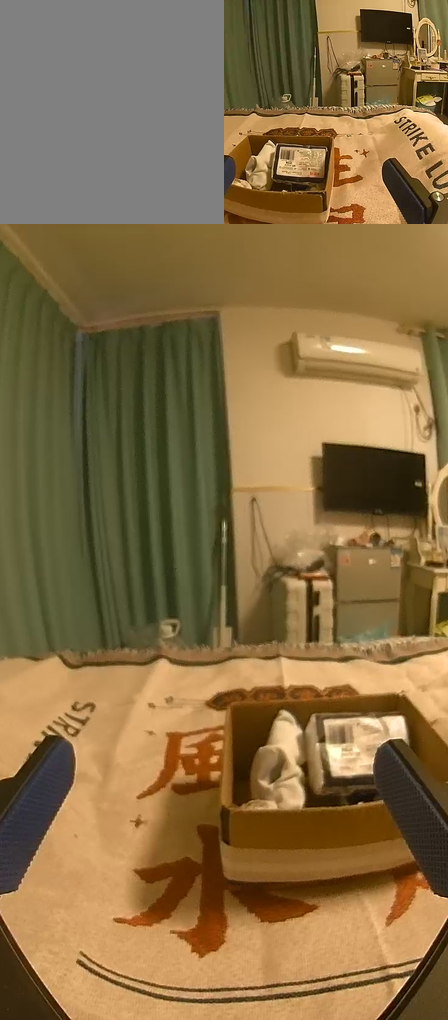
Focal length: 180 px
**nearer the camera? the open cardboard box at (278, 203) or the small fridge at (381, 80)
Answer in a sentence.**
In the depth comparison of the open cardboard box at (278, 203) and the small fridge at (381, 80), the closer one is the open cardboard box.

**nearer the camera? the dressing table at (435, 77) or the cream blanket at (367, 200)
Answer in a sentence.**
In the depth comparison of the dressing table at (435, 77) and the cream blanket at (367, 200), the closer one is the cream blanket.

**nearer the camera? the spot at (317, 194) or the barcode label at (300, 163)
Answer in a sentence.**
In the depth comparison of the spot at (317, 194) and the barcode label at (300, 163), the closer one is the spot at (317, 194).

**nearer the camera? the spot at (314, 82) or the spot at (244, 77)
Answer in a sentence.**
In the depth comparison of the spot at (314, 82) and the spot at (244, 77), the closer one is the spot at (244, 77).

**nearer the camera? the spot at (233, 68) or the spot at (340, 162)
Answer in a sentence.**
In the depth comparison of the spot at (233, 68) and the spot at (340, 162), the closer one is the spot at (340, 162).

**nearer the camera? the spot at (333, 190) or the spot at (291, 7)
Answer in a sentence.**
In the depth comparison of the spot at (333, 190) and the spot at (291, 7), the closer one is the spot at (333, 190).

